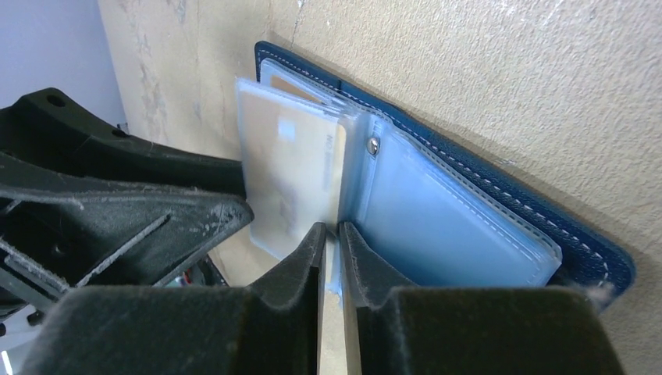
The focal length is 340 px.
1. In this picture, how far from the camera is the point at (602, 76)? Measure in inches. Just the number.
2.8
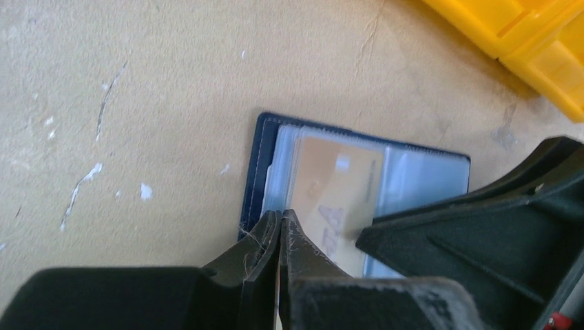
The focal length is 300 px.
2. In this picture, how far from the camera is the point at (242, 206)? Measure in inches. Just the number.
6.0
